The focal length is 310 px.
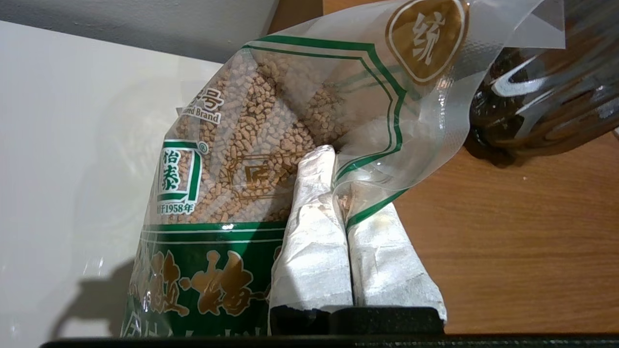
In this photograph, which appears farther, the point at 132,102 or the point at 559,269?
the point at 132,102

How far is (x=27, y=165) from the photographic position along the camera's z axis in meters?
0.198

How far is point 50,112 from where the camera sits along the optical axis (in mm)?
211

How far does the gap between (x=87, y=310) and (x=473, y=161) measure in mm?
233

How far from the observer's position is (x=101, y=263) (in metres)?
0.200

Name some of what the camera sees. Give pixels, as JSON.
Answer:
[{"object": "bag", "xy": [250, 146]}, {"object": "dark bottle", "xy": [547, 97]}]

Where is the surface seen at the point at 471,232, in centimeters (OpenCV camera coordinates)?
(6.4, 2.3, 12.2)

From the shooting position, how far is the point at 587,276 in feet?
0.462

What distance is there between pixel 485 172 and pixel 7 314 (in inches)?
10.43

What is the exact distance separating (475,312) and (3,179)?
267 millimetres

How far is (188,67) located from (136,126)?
65 mm

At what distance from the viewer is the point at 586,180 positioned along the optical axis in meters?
0.160

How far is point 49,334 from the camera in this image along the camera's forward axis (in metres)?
0.186

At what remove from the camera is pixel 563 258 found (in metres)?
0.138

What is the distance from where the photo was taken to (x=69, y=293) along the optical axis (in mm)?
190

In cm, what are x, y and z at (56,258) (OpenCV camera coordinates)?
(-15.7, 5.3, 19.2)
